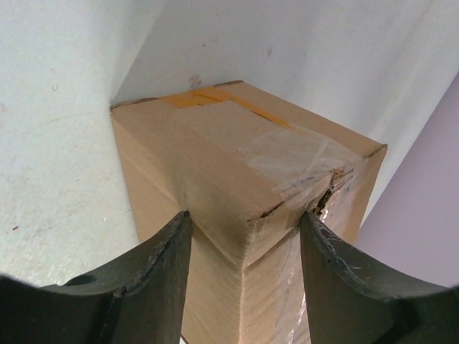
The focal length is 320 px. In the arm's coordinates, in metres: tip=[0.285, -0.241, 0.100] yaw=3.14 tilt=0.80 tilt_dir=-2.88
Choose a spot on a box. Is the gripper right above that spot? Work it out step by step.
Box: pixel (232, 157)
Spot straight below the gripper: (246, 219)
Gap right in the picture: about 0.005 m, after correcting for the viewing angle (in raw pixels, the point is left of the landing spot)
Gap up in the picture: about 0.027 m
Picture right, in the arm's axes = (cos(yaw), sin(yaw)) = (cos(3.14), sin(3.14)) = (-1.000, 0.002)
Picture up, in the arm's axes = (-sin(yaw), cos(yaw)) = (-0.002, -1.000)
Move = gap right * picture right + gap up * picture up = 0.005 * (-1.000, 0.002) + 0.027 * (-0.002, -1.000) = (-0.005, -0.027) m
Goal = tip + move = (0.285, -0.241) + (-0.005, -0.027) = (0.280, -0.268) m
Length of the move = sqrt((-0.005)^2 + (-0.027)^2) = 0.027 m
Lined up (within 0.02 m)? 0.027 >= 0.02, so no
